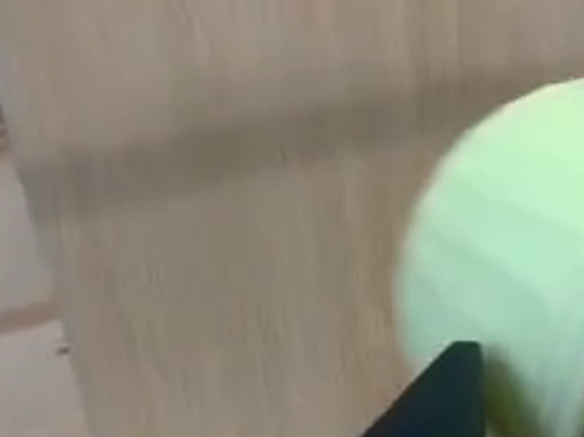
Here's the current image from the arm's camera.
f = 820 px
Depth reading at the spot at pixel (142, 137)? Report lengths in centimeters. Roughly 18.8 centimetres.
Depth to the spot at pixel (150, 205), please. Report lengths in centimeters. Its depth is about 18.8 centimetres.
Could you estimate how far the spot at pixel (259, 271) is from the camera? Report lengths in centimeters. Roughly 19.1 centimetres.
